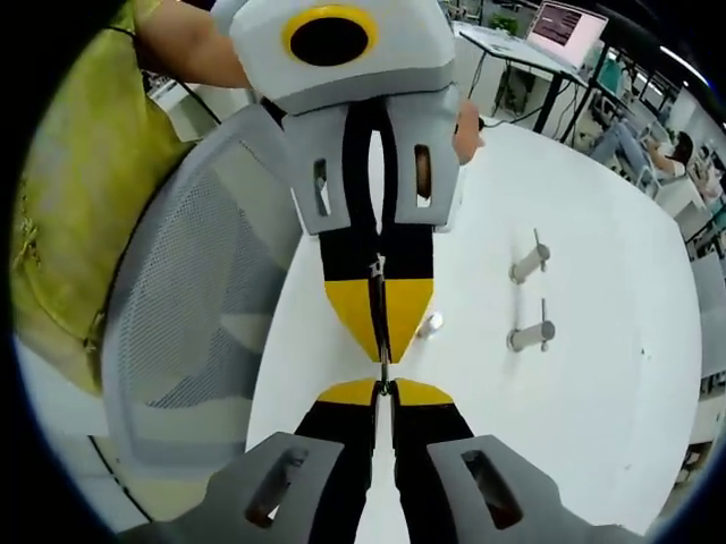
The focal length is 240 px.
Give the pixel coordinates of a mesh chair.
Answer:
(194, 295)

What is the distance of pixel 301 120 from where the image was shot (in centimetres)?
9.0

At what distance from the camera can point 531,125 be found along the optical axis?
54.23 inches

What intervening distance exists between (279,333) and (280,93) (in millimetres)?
235

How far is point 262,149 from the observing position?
24.2cm

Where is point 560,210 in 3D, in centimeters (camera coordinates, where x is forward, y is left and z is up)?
(30.6, -30.9, 10.8)

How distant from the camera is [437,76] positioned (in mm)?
64

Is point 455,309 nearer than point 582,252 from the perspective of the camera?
Yes

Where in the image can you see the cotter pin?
(385, 360)

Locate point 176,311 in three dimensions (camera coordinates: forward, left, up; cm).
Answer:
(17.7, 20.2, -3.7)

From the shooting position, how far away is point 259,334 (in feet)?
0.94

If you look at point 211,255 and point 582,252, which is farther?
point 582,252

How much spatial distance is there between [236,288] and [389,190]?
23.3 centimetres

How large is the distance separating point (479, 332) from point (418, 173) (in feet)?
0.67

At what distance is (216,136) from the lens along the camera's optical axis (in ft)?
0.61

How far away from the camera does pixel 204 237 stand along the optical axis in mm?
204

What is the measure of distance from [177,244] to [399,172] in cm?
22.5

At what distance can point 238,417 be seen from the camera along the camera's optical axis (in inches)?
8.91

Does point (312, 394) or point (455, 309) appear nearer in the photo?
point (312, 394)
